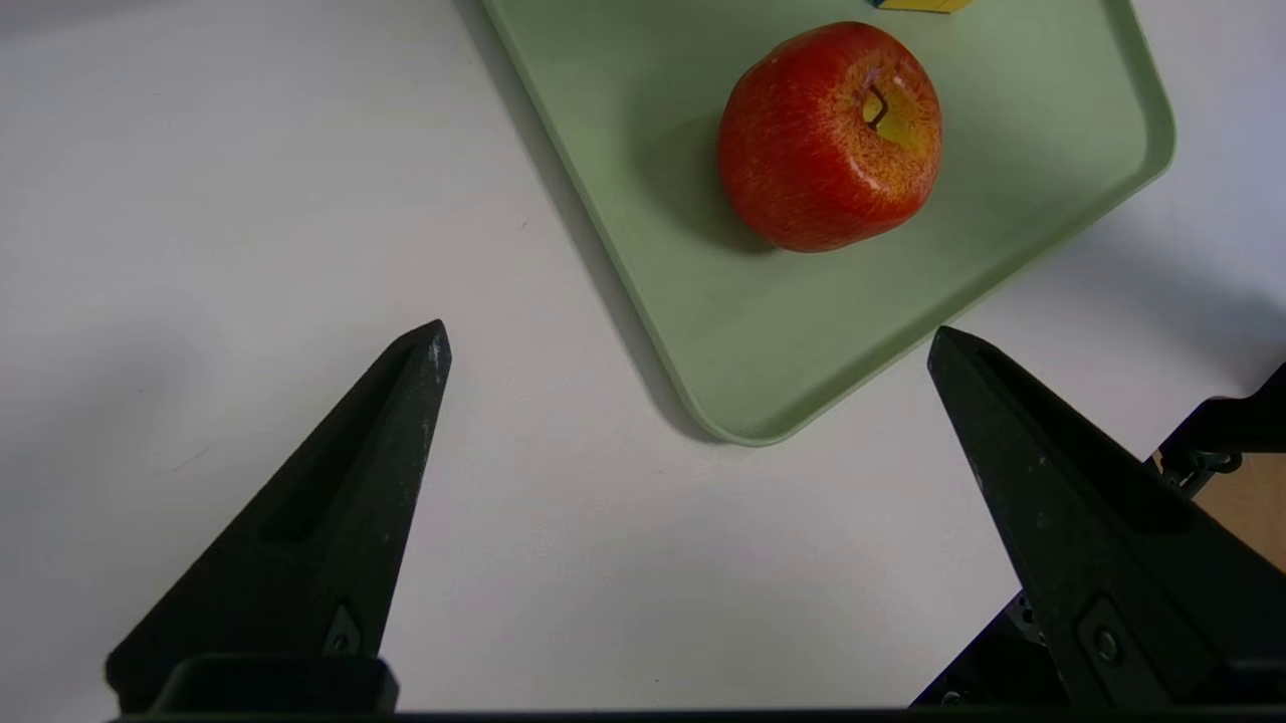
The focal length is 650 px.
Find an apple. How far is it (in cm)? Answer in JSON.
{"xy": [832, 113], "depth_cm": 20.7}
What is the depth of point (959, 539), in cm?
30.6
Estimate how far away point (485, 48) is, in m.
0.237
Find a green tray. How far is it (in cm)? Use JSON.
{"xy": [779, 324], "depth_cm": 27.4}
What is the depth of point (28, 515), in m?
0.175
